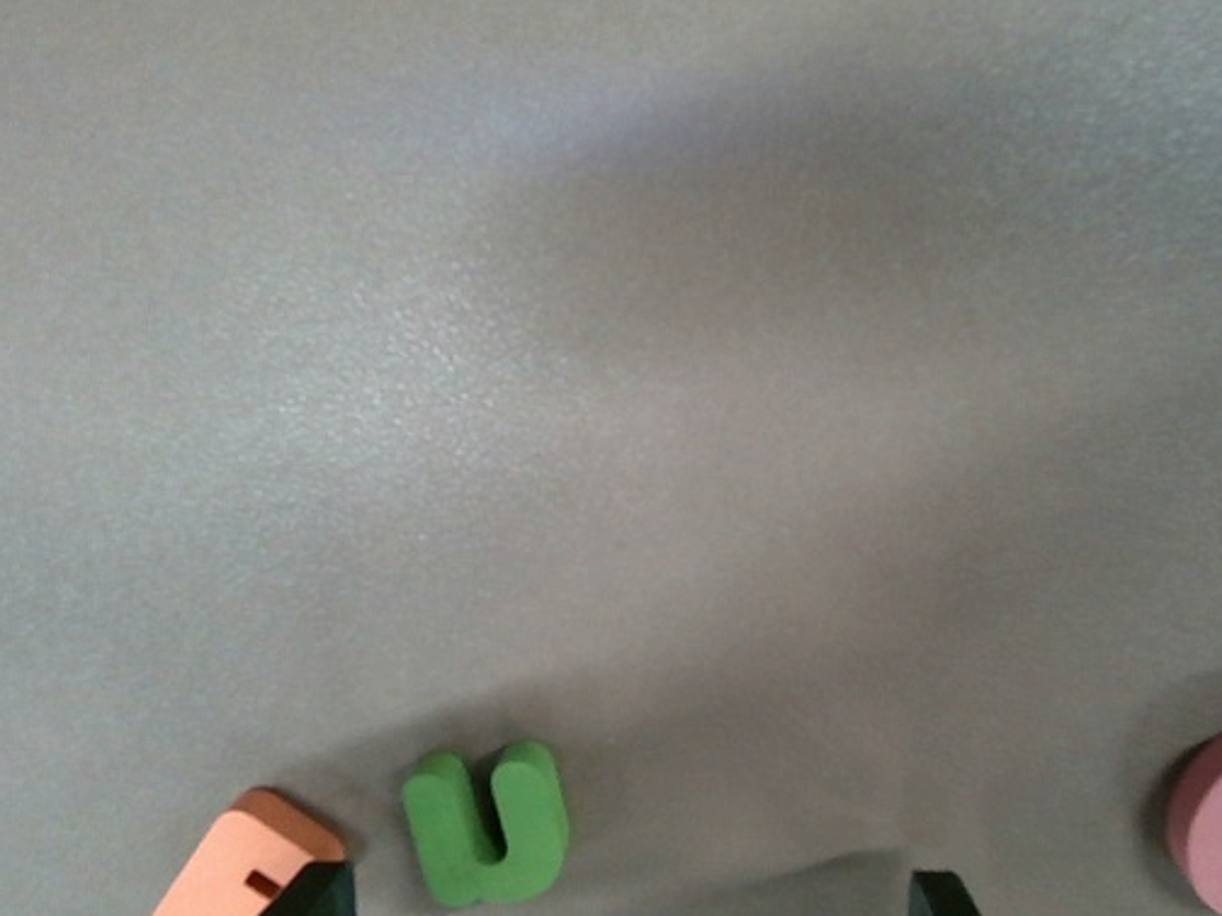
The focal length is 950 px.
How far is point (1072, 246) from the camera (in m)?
0.128
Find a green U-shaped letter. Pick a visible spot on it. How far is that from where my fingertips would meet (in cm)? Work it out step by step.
Where the fingertips would meet: at (633, 915), depth ≈ 16.4 cm
Green U-shaped letter: at (467, 866), depth ≈ 14.9 cm
Forward = object depth - fingertip depth = 14.9 - 16.4 = -1.5 cm
Right of the fingertips ≈ -2.5 cm
Down from the fingertips ≈ -1.4 cm
Distance = sqrt(forward^2 + right^2 + down^2) = sqrt((-1.5)^2 + (-2.5)^2 + (-1.4)^2) = 3.2 cm
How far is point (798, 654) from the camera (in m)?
0.145
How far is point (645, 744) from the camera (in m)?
0.150
